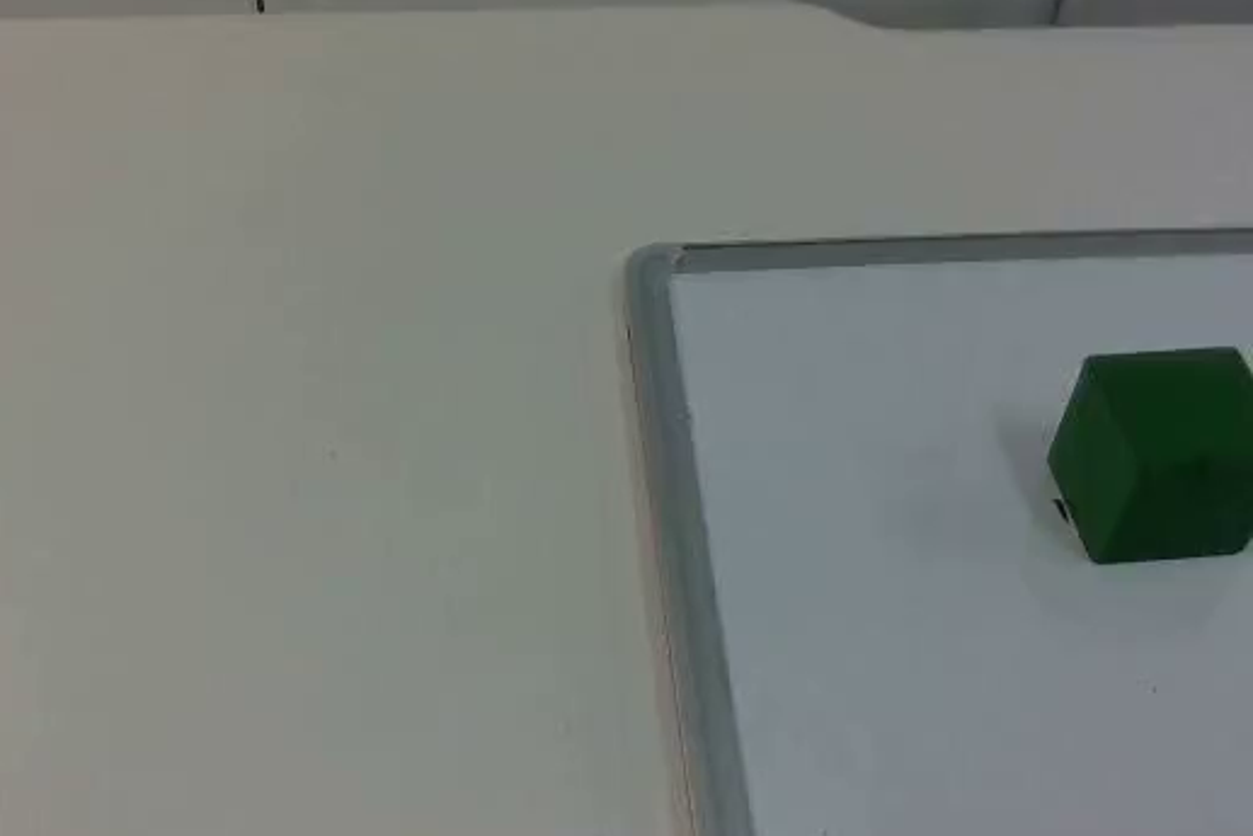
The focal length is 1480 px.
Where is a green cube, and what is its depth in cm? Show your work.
Location: (1159, 454)
Opposite edges: (1149, 352), (1149, 560)
Size in the image = 560 − 352 = 208 px
Physical size ≈ 6.7 cm
Distance = focal length × physical size ÷ size in the image = 1480 × 6.7 ÷ 208 = 47.7 cm
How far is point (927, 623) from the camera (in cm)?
47.8
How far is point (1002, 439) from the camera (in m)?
0.532
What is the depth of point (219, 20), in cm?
72.3
